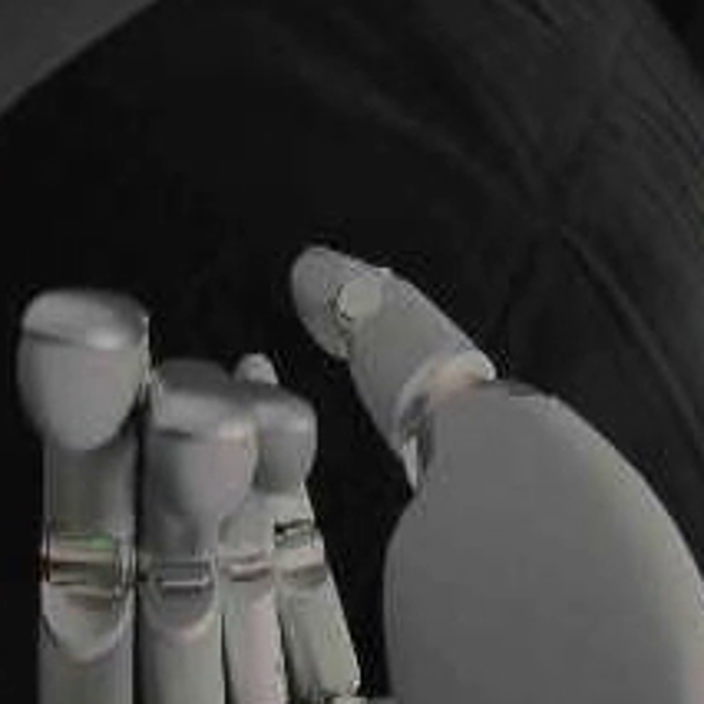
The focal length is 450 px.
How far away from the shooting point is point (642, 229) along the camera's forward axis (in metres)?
1.116

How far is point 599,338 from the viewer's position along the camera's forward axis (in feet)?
3.085

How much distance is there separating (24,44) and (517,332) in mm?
836

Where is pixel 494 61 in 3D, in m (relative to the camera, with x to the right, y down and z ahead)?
(0.340, -0.587, 1.011)

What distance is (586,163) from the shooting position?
1.066m

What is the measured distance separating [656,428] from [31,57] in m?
1.234

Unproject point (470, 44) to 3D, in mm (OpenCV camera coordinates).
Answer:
(278, -605, 990)

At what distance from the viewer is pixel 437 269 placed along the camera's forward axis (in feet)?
2.635

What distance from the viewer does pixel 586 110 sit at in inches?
44.49

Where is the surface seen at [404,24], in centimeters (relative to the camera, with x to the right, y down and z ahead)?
(11.2, -59.2, 92.3)

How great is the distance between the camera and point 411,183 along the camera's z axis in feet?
2.694

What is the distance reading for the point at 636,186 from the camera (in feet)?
3.779

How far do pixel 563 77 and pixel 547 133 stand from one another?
0.240m

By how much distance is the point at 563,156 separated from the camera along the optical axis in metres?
1.029

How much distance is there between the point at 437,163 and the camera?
860mm

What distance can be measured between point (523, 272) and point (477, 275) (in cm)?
12.6
